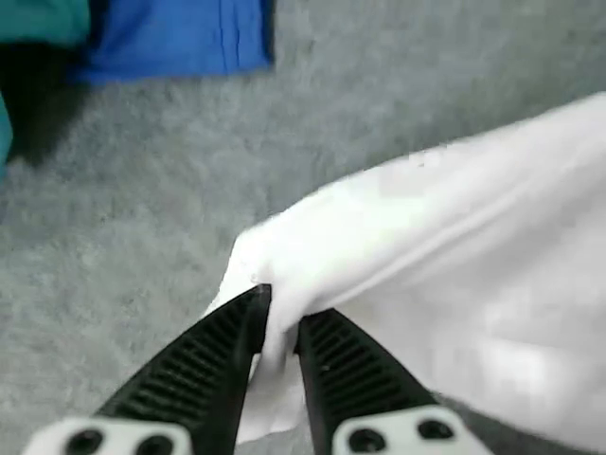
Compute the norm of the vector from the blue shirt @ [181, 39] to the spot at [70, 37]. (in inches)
1.8 in.

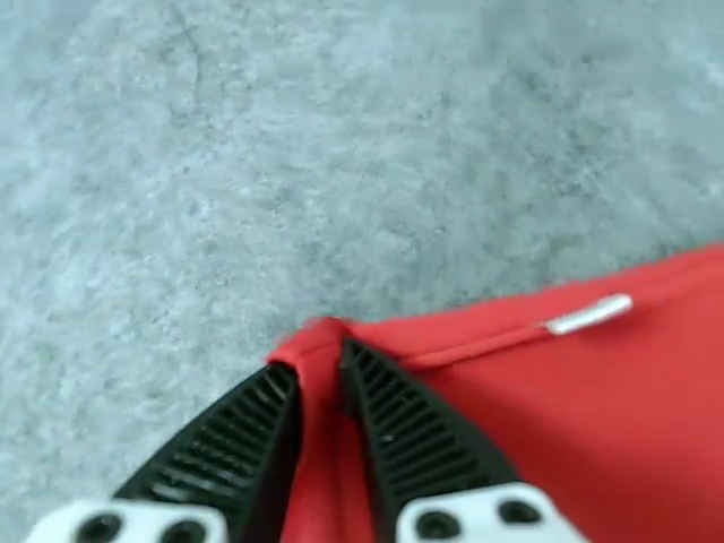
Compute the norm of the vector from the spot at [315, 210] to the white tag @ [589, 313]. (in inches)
2.4 in.

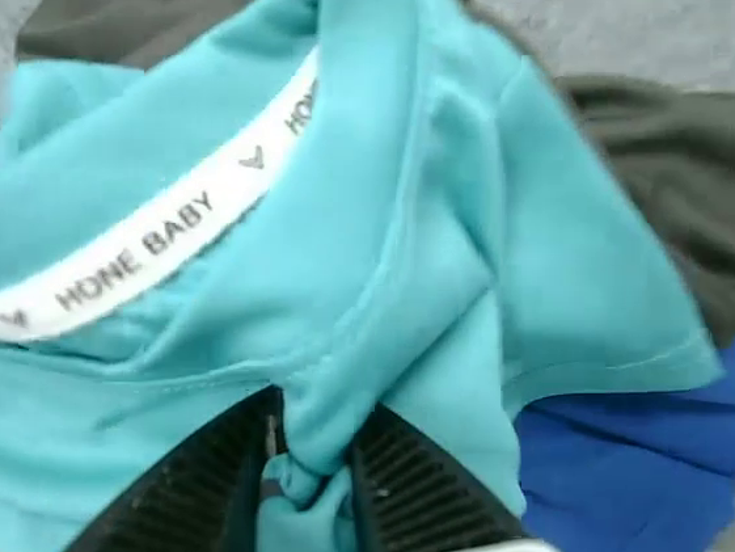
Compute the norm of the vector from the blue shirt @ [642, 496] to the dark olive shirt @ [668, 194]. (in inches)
3.7 in.

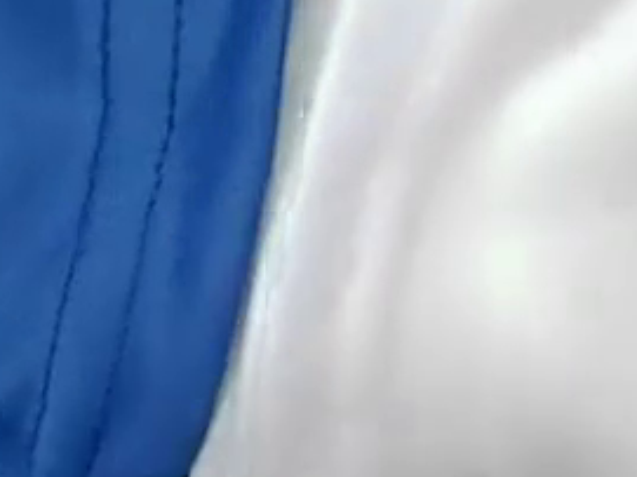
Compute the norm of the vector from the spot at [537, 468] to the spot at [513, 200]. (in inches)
1.2 in.

